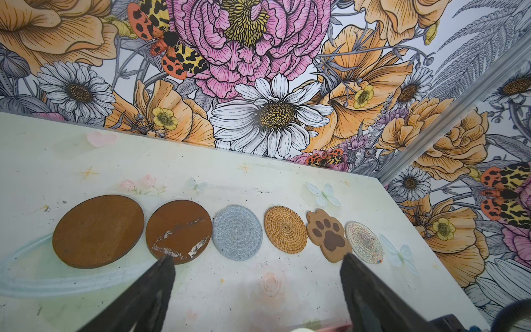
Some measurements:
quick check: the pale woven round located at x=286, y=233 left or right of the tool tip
right

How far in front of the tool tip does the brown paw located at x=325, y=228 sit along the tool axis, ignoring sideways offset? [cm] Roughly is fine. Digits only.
28

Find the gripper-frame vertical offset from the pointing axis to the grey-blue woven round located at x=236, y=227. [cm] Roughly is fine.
down 19

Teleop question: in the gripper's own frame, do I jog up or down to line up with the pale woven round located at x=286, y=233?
down

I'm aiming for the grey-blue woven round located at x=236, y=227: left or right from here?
left

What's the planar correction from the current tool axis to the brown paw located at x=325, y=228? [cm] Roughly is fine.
right 17 / down 26

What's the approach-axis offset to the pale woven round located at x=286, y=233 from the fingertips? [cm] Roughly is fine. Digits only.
24

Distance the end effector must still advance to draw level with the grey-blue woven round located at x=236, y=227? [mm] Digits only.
219

